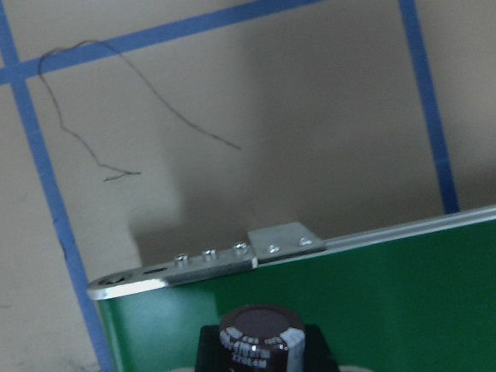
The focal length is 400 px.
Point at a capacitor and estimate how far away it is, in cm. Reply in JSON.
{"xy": [263, 337], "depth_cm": 13.4}
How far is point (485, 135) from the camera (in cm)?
26.2
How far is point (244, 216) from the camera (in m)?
0.258
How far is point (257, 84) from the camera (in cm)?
25.3
